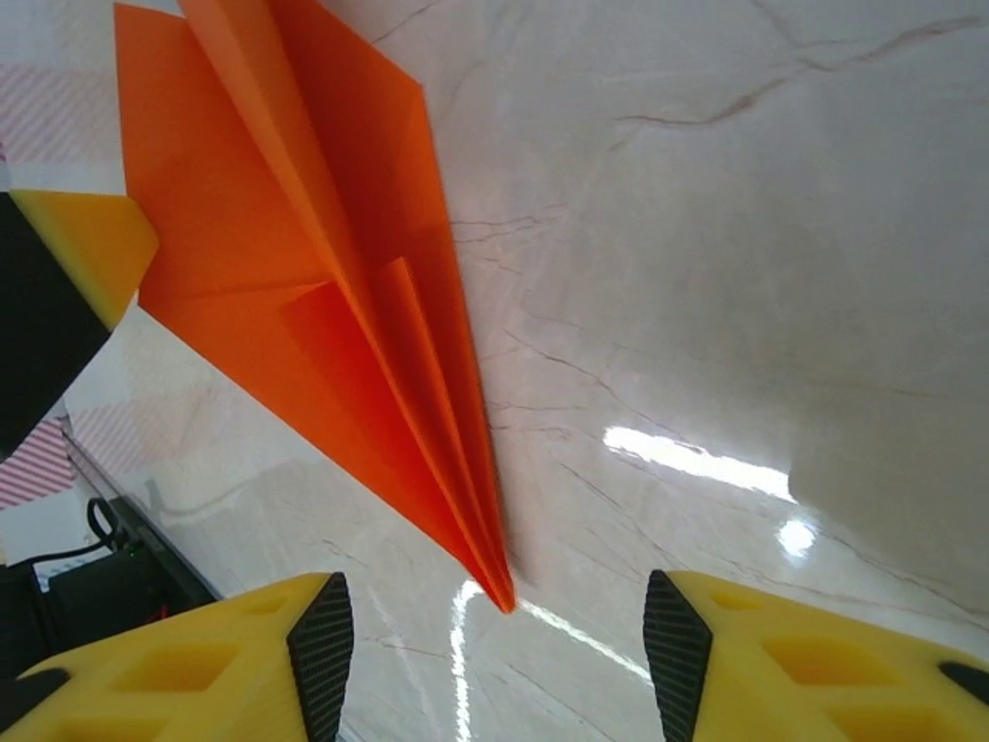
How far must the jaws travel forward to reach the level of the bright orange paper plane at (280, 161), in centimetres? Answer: 8.2 cm.
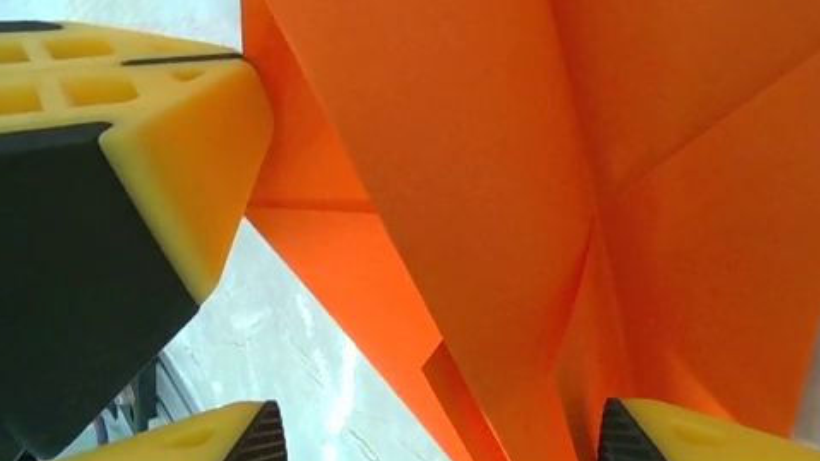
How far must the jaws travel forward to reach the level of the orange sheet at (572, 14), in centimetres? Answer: 4.1 cm.
